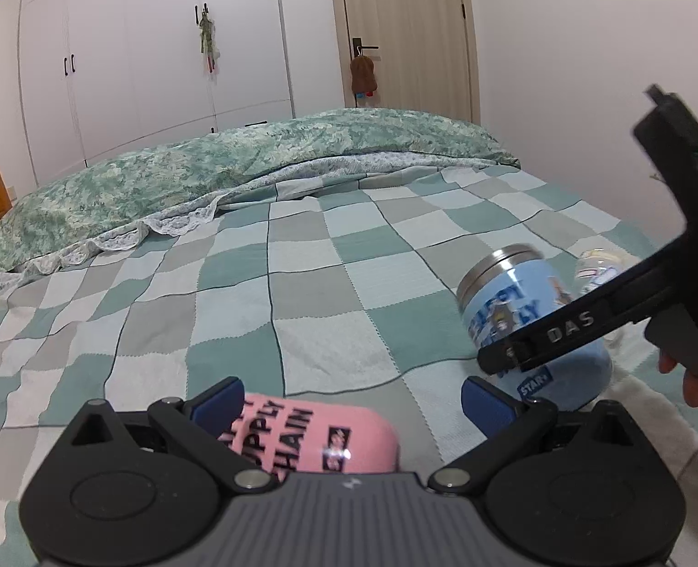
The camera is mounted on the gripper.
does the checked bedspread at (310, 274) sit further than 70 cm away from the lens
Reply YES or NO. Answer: NO
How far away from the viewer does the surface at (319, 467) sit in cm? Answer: Around 13.5 cm.
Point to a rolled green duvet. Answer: (218, 173)
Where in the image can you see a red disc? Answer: I don't see a red disc.
